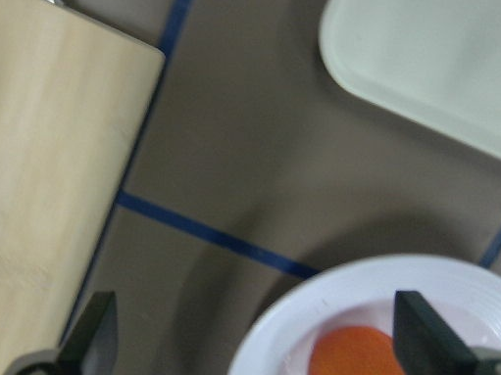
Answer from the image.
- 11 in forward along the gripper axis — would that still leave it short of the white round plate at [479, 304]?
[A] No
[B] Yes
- A
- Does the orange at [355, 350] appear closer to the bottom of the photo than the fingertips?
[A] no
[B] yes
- B
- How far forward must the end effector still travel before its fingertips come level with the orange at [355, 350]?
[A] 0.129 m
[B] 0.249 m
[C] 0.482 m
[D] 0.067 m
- A
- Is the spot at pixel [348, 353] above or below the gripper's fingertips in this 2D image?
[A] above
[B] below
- B
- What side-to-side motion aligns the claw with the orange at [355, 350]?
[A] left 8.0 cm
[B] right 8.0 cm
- B
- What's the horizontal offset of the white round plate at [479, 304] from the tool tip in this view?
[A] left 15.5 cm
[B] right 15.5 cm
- B
